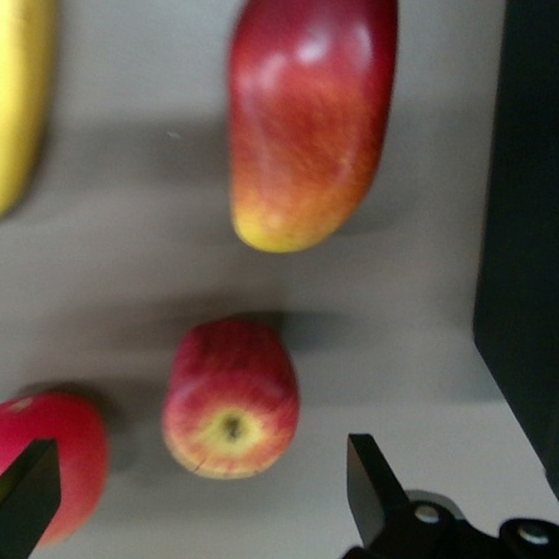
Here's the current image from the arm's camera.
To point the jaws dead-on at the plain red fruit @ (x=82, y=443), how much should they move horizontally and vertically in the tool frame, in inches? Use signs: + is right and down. [-2.8, 1.6]
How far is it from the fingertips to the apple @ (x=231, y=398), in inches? 2.0
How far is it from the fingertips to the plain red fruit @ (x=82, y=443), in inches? 4.8
